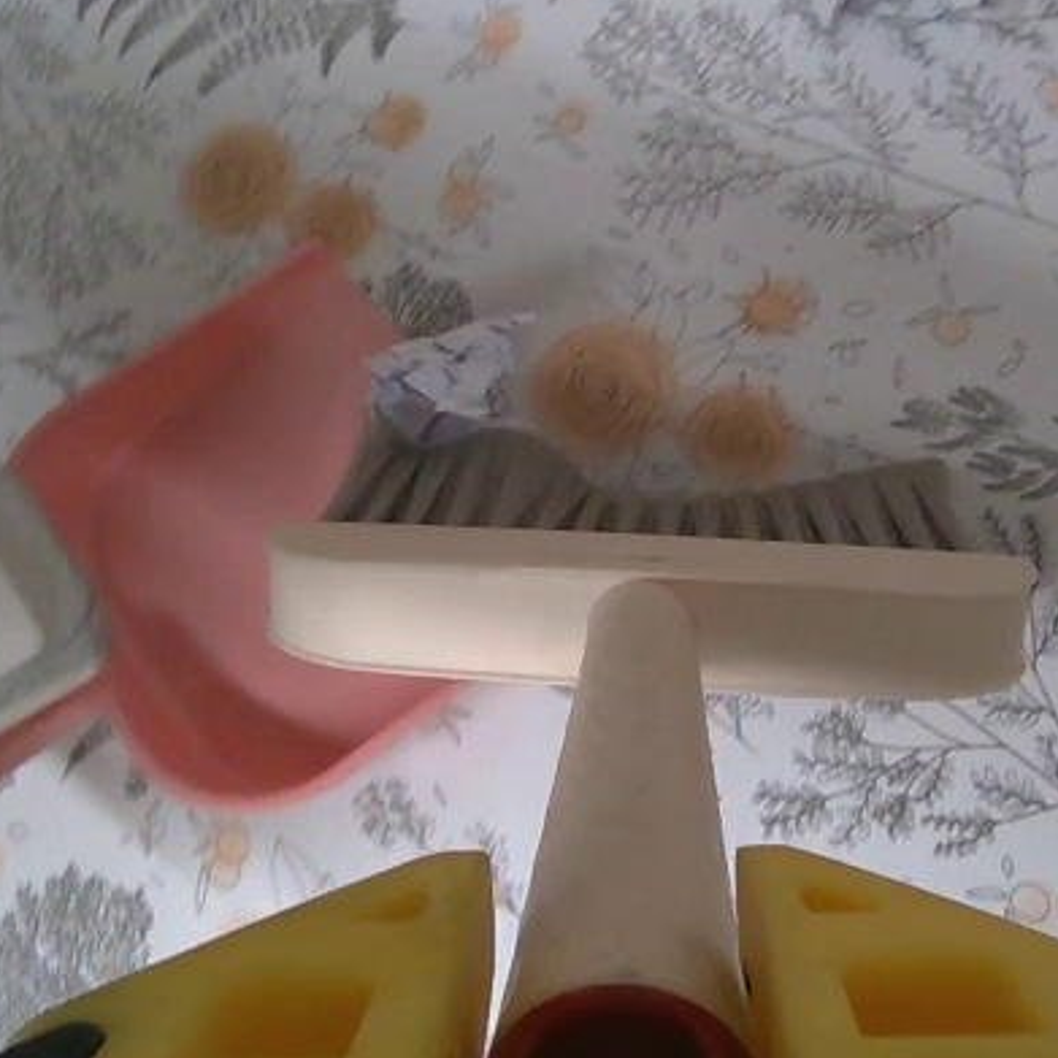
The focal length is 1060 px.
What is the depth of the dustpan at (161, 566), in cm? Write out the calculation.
True size ~ 13.5 cm
Edge pixels: (127, 368), (204, 805)
Apparent size = sqrt((204 - 127)**2 + (805 - 368)**2) = 444 px
Distance from the camera = focal length * true size / apparent size = 1060 * 13.5 / 444 = 32.2 cm
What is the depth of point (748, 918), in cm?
8.3
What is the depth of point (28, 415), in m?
0.343
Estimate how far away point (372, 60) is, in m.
0.348
